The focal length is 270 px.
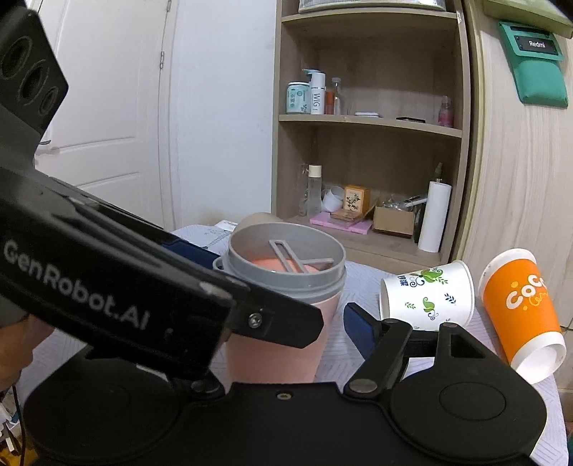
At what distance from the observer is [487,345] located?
0.658ft

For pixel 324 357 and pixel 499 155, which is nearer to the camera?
pixel 324 357

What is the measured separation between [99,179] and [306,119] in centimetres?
98.8

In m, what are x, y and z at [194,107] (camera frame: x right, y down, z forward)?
(-0.467, -0.723, 1.184)

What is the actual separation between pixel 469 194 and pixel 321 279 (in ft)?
1.672

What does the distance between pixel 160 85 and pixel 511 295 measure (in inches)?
61.09

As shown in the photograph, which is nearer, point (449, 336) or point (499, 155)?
point (449, 336)

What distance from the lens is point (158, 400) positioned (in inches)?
1.88

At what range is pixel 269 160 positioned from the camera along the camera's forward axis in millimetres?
1107

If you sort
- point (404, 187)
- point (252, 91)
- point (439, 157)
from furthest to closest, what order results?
point (252, 91) → point (404, 187) → point (439, 157)

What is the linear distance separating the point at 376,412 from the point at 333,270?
71 mm

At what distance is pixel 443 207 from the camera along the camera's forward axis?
1.860 ft

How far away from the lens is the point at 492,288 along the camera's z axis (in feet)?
0.731

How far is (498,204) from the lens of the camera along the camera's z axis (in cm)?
39.7

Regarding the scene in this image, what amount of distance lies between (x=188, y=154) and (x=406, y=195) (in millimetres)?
1097

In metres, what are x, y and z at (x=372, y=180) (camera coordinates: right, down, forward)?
(0.294, -0.227, 0.840)

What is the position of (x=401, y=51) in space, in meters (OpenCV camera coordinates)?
(0.379, -0.636, 0.627)

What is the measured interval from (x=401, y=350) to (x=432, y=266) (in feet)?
1.877

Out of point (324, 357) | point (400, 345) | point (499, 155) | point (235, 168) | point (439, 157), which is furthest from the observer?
point (235, 168)

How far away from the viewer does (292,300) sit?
0.092 m

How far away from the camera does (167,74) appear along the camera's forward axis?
1.102 metres

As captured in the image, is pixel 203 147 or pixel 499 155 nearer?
pixel 499 155

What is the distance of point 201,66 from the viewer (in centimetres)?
107.4
